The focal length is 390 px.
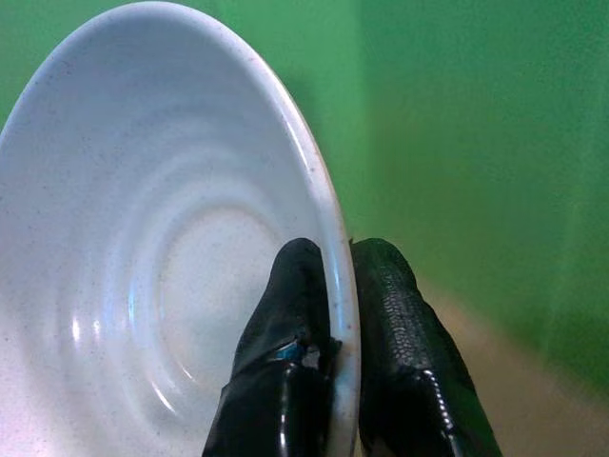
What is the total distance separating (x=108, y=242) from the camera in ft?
0.48

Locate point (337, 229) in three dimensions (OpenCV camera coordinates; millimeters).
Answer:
(6, 1, 70)

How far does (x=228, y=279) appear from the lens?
0.411ft

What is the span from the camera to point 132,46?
0.11m

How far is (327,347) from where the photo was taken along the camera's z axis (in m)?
0.06

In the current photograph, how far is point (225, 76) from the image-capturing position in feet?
0.32

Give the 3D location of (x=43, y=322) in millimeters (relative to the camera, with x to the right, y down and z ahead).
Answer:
(-100, 38, 147)

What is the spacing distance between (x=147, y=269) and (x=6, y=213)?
56 millimetres

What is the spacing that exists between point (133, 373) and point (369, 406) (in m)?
0.11

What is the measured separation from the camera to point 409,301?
66mm

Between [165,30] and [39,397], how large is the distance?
0.451 feet

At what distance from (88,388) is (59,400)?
1.1 cm

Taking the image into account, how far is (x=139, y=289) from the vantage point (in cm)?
14.5

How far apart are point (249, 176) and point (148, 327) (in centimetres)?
7.1

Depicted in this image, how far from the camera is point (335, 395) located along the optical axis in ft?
0.20

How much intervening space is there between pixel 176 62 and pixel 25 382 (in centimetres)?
13.0

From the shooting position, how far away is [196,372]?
132mm

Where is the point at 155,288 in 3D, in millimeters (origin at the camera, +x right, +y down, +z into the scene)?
(-55, 24, 143)
